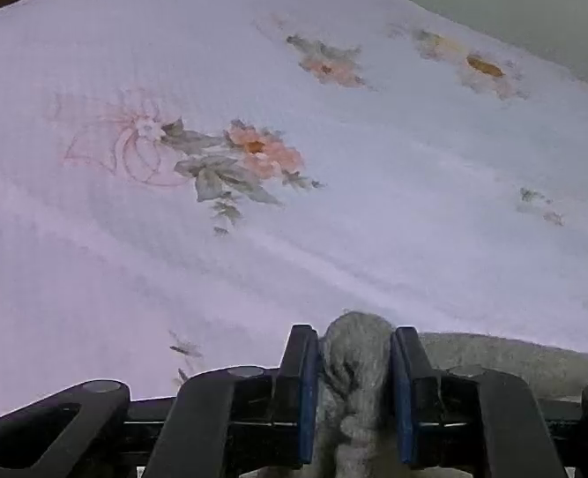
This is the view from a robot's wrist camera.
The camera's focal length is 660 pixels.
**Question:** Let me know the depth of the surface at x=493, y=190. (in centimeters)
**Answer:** It's roughly 52.3 centimeters from the lens.

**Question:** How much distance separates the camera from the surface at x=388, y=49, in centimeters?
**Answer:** Close to 76.6 centimeters.

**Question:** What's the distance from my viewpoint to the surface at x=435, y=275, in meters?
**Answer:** Estimated at 0.399 meters.

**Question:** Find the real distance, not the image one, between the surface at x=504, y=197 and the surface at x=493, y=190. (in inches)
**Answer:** Best guess: 0.5 inches.

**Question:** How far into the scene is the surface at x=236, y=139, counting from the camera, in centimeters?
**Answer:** About 45.3 centimeters from the camera.

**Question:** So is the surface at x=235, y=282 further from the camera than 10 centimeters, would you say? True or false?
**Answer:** true

